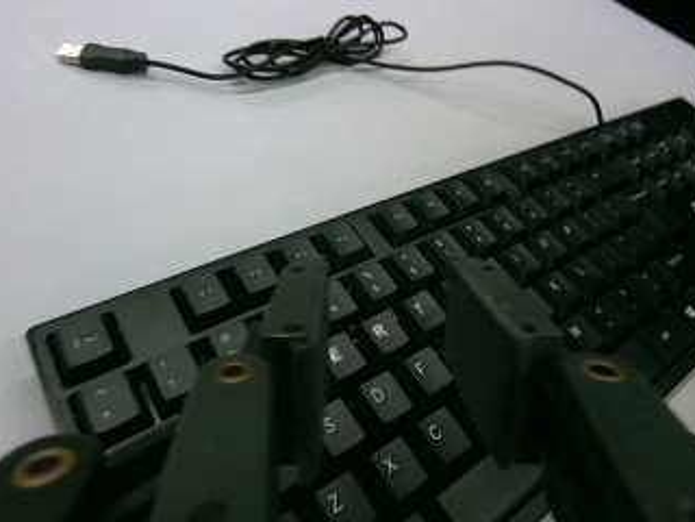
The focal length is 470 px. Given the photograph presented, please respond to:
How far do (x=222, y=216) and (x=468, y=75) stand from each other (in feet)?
0.738

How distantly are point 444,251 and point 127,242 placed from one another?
12.9 centimetres

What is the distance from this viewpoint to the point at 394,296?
0.575 feet

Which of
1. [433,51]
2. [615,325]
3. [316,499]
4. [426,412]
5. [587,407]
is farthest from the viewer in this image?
[433,51]

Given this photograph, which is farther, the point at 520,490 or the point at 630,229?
the point at 630,229

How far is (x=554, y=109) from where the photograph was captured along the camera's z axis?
33.2 cm

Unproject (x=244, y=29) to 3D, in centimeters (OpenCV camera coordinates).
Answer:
(-7.0, -15.8, 32.0)

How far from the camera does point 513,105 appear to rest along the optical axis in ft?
1.070

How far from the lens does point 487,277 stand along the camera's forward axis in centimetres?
9.3

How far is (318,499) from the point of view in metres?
0.127

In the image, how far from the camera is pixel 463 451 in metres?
0.144

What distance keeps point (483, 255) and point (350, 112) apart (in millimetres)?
133

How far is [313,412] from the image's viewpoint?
0.257ft

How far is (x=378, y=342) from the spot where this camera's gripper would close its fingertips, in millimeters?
50

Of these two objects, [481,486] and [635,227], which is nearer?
[481,486]

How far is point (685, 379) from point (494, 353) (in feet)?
0.565

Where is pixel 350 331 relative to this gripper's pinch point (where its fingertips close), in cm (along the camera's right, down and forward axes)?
(-0.9, 1.7, 5.1)

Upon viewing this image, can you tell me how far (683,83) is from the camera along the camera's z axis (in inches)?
16.13

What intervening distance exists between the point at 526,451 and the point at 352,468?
0.242 feet

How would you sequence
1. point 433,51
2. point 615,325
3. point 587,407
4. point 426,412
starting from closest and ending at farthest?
point 587,407, point 426,412, point 615,325, point 433,51

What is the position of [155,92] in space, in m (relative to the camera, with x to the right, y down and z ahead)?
(-0.105, -0.092, 0.258)

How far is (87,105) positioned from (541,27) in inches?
15.29

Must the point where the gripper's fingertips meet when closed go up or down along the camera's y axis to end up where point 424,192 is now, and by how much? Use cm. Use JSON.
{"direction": "up", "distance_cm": 3.9}

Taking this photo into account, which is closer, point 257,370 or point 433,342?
point 257,370

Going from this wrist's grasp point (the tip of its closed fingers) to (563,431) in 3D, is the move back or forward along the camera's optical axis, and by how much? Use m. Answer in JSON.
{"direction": "back", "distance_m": 0.048}

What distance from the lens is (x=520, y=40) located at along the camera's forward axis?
400 millimetres

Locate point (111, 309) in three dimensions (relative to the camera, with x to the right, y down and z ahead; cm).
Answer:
(-7.5, 1.6, 15.0)
